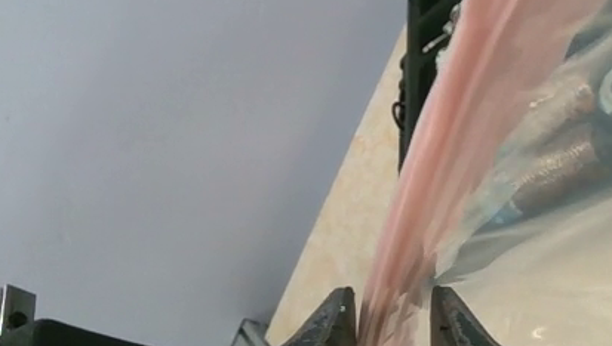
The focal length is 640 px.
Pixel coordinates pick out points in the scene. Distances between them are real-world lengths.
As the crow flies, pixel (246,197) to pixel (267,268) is 0.100 meters.
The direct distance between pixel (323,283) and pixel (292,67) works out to 0.259 meters.
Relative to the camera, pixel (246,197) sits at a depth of 0.796 meters.
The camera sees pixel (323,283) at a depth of 0.708 meters.
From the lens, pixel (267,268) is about 0.828 meters away.
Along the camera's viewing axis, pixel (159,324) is 0.791 meters out.
